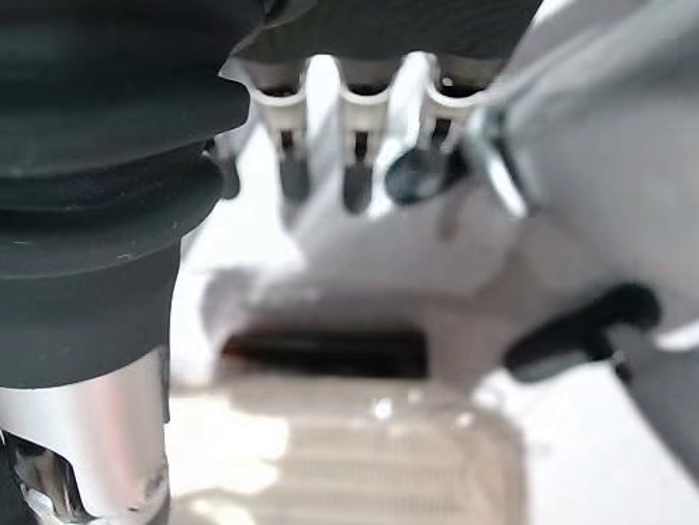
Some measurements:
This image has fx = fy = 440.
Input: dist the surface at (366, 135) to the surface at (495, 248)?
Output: 45.7 centimeters
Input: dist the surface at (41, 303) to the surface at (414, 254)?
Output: 54.6 centimeters
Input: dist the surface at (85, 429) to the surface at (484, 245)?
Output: 55.5 centimeters
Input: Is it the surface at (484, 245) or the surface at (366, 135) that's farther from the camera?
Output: the surface at (484, 245)
